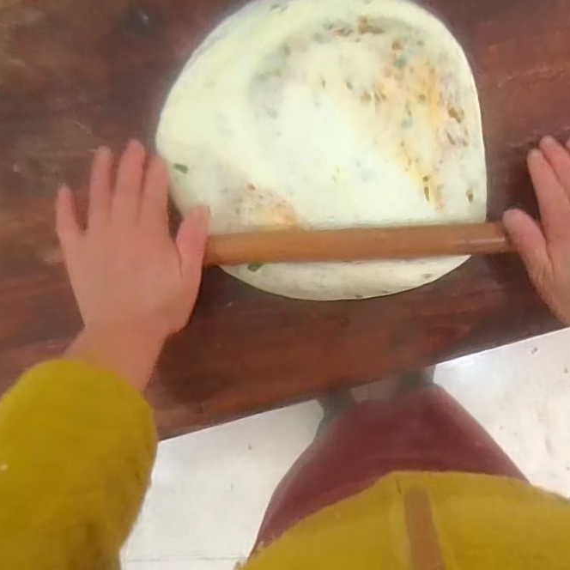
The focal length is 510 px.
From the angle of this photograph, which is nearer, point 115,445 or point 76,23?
point 115,445

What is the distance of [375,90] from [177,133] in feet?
0.57

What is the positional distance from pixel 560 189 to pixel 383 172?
0.14 metres

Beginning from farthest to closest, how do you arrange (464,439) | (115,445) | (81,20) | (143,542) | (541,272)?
(143,542) → (464,439) → (81,20) → (541,272) → (115,445)

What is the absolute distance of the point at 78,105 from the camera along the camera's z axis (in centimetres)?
48.4

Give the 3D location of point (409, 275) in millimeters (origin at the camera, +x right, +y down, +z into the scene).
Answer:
(107, -7, 425)

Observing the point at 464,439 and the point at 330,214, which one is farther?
the point at 464,439

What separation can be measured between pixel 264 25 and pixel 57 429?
1.145ft

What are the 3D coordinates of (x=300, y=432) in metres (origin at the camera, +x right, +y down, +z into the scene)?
(0.044, 0.383, 1.295)

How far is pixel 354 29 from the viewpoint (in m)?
0.42

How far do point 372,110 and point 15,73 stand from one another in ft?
1.04

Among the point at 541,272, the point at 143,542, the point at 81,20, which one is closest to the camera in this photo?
the point at 541,272

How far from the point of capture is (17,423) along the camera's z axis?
316mm

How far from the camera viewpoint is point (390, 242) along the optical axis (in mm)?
433

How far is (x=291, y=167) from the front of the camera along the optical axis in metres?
0.44

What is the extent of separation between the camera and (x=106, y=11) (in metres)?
0.48

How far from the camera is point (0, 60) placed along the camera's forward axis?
48.9 cm

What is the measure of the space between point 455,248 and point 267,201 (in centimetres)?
16.6

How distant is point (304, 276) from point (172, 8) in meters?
0.26

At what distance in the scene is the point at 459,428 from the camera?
734mm

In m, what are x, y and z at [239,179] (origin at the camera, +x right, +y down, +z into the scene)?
(-0.037, -0.090, 0.450)

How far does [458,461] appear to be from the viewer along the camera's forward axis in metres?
0.62

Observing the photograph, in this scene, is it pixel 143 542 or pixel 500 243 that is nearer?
pixel 500 243
